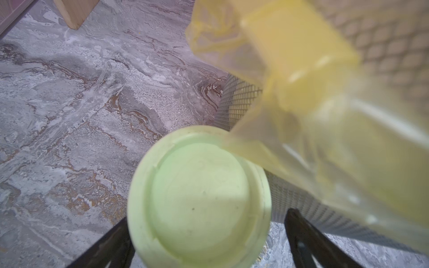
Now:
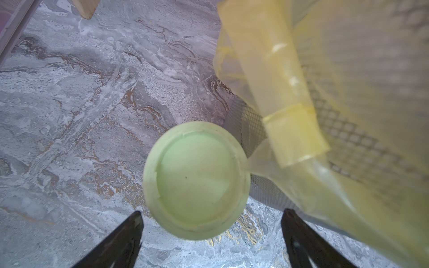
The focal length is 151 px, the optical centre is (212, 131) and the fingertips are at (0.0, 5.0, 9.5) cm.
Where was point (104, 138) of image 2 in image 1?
[82, 144]
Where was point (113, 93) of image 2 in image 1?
[96, 97]
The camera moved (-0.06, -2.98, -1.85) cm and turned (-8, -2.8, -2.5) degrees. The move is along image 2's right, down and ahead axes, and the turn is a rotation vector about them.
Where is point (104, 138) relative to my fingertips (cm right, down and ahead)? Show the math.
Same point in image 1: (82, 144)
Lens distortion: small
With the camera's turn undone = (82, 144) rotated by (8, 2.8, 2.5) degrees = (94, 117)
Disparity in y = 117 - 138 = -21 px
Pixels from centre = 117 - 131 = -14 px
Depth = (focal length * move down - pixels from centre * move ahead) / disparity = (151 * (-2.98) - (-14) * (-1.85)) / (-21) = (-449.98 - 25.9) / (-21) = -475.88 / (-21) = 22.7 cm
Right of the camera: about -16.4 cm
Down from the camera: about 0.9 cm
Offset = (right, down, depth) - fingertips = (-16.4, 0.9, 22.7) - (0.0, 5.0, 9.5) = (-16.4, -4.1, 13.2) cm
Would the fingertips close on that exact spot? no
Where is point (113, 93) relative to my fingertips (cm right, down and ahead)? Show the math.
Same point in image 1: (96, 97)
Lens distortion: small
With the camera's turn undone = (96, 97) rotated by (8, 2.8, 2.5) degrees = (105, 71)
Disparity in y = 71 - 93 = -22 px
Pixels from centre = 71 - 131 = -60 px
Depth = (focal length * move down - pixels from centre * move ahead) / disparity = (151 * (-2.98) - (-60) * (-1.85)) / (-22) = (-449.98 - 111) / (-22) = -560.98 / (-22) = 25.5 cm
Right of the camera: about -16.9 cm
Down from the camera: about -6.1 cm
Offset = (right, down, depth) - fingertips = (-16.9, -6.1, 25.5) - (0.0, 5.0, 9.5) = (-16.9, -11.1, 16.0) cm
Would the fingertips close on that exact spot? no
